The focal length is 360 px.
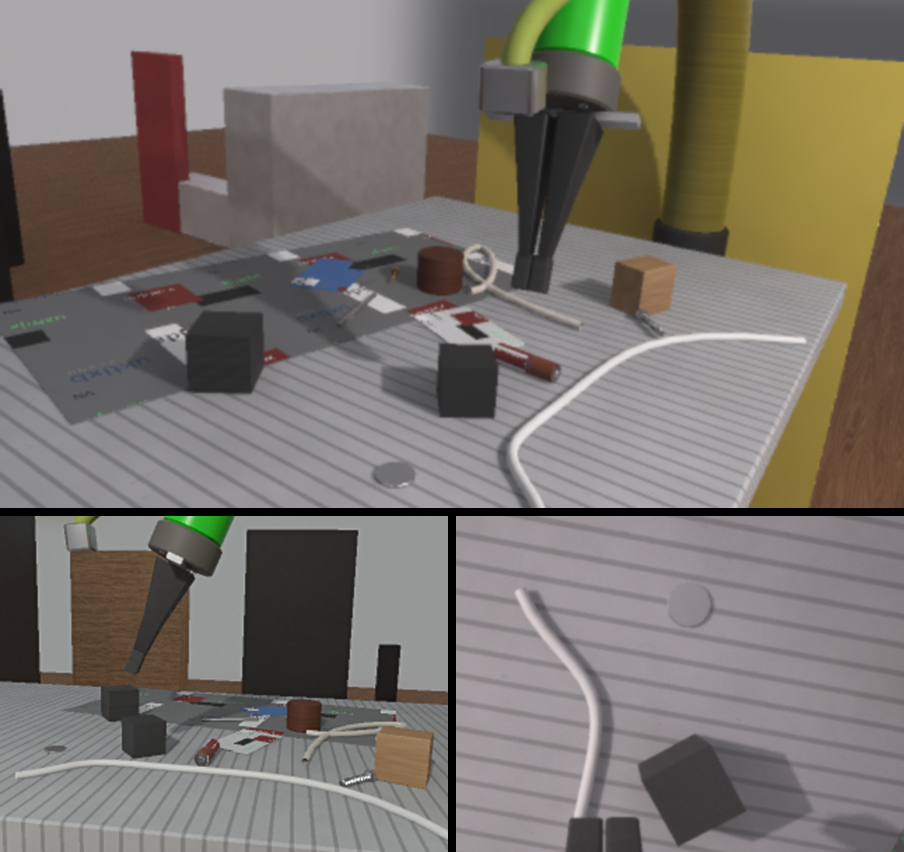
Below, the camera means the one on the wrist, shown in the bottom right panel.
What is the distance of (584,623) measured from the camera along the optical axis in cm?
18.7

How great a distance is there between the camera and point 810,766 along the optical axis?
0.679 feet

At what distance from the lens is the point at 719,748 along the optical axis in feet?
0.652

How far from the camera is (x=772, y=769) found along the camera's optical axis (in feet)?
0.668

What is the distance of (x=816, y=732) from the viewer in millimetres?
207

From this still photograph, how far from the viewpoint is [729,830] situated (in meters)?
0.200

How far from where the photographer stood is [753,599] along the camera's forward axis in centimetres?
20.2

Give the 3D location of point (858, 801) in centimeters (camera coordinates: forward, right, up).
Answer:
(21.2, 9.5, -6.5)

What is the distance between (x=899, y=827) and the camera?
0.215 meters

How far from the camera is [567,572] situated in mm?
185
